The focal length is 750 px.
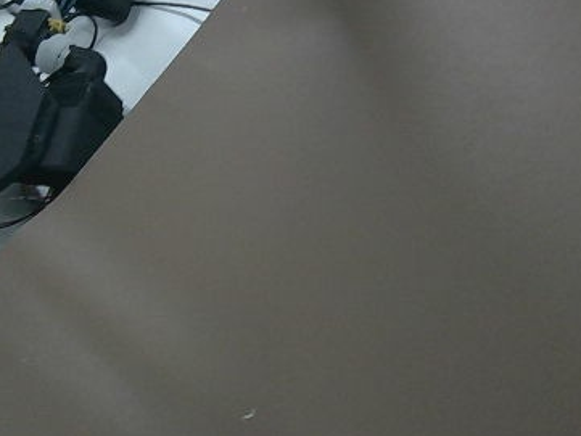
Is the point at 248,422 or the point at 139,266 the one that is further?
the point at 139,266

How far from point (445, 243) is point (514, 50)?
5.02 inches

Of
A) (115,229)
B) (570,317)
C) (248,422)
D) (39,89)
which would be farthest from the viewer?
(39,89)

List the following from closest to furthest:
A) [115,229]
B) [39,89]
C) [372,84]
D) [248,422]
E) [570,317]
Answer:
[570,317]
[248,422]
[372,84]
[115,229]
[39,89]

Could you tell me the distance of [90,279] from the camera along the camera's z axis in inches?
19.57

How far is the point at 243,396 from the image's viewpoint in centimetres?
43.7

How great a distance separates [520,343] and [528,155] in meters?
0.106

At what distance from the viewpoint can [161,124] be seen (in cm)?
52.3

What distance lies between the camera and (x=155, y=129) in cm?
52.3

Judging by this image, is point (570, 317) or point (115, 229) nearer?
point (570, 317)

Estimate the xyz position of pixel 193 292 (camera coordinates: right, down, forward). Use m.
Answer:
(-0.061, 0.046, 0.471)

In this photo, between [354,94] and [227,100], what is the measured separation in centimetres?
9.1

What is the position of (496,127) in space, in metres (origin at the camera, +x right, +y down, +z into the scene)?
(0.120, -0.053, 0.439)

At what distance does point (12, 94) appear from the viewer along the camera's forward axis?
55.5 centimetres

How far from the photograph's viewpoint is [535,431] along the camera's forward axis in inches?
14.98

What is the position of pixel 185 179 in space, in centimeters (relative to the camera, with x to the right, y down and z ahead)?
(-7.0, -2.6, 50.1)

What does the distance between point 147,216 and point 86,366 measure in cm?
10.4

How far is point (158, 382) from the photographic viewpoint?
1.507 feet

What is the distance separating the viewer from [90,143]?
54.6 cm

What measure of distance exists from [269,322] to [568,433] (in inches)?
6.70

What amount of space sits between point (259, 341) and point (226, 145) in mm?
135

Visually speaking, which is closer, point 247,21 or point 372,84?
point 372,84

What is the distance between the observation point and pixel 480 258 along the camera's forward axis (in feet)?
1.367
